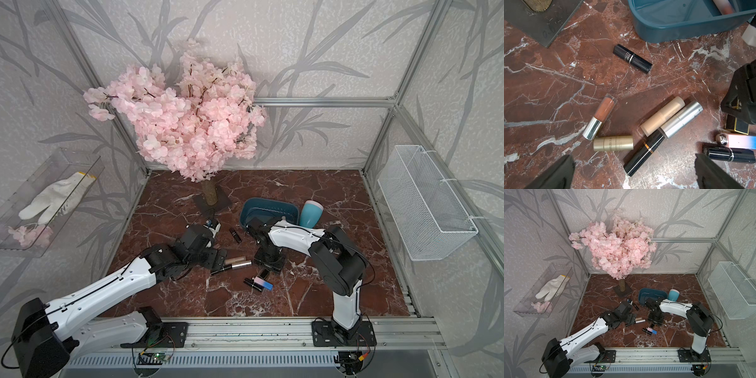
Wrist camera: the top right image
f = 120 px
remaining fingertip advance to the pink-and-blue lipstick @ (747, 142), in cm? 8.0 centimeters.
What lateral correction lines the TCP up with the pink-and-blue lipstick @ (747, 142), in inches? Right 7.2 inches.
